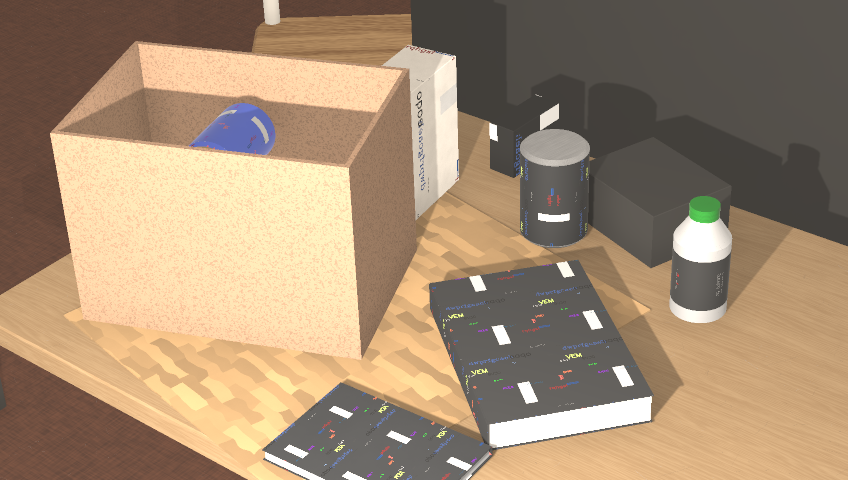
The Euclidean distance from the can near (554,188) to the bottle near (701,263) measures 0.19 metres.
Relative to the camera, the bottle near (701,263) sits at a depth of 1.63 metres.
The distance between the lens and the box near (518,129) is 1.89 metres.
